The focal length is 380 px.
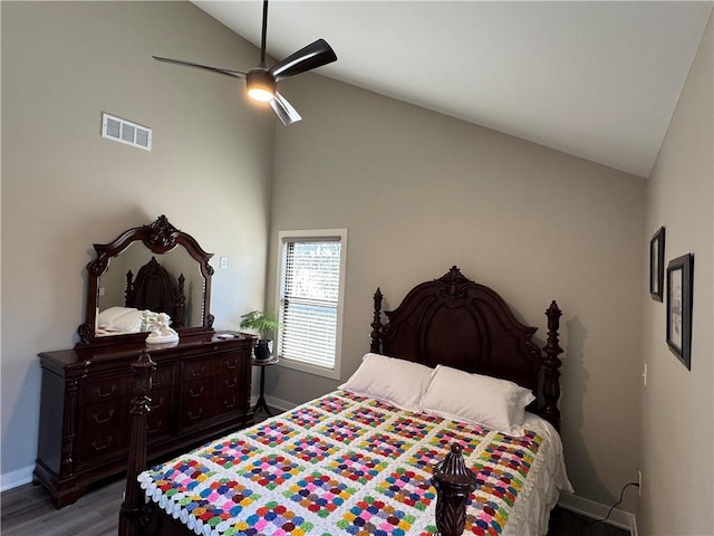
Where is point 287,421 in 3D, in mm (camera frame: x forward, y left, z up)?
(2398, 443, -975)

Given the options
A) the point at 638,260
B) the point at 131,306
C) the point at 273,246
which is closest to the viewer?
the point at 638,260

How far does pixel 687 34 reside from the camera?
1049 mm

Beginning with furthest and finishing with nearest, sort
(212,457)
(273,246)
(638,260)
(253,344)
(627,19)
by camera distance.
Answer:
(273,246) → (253,344) → (638,260) → (212,457) → (627,19)

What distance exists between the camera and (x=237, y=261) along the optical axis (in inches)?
163

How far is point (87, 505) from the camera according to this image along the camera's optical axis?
248 centimetres

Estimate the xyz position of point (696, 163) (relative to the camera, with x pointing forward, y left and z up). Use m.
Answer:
(1.09, -0.98, 0.30)

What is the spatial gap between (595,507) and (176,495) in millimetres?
2692

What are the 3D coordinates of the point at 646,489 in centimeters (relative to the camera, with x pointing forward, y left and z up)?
(205, -158, -121)

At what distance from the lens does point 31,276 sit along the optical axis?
2.67 m

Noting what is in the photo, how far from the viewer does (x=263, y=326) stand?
4.00 metres

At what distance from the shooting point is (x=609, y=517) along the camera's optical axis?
255 centimetres

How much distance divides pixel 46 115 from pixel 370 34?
7.84ft

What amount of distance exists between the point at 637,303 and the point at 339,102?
3165 mm

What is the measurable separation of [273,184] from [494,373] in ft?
10.2

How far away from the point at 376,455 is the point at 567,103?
1996 millimetres

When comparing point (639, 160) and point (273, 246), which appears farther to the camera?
point (273, 246)

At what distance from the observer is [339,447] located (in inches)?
81.7

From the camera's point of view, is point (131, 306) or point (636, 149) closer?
point (636, 149)

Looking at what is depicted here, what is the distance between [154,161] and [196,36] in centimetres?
133

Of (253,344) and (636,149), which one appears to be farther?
(253,344)

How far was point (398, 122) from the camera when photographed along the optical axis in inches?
139

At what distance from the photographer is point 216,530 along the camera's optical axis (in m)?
1.41
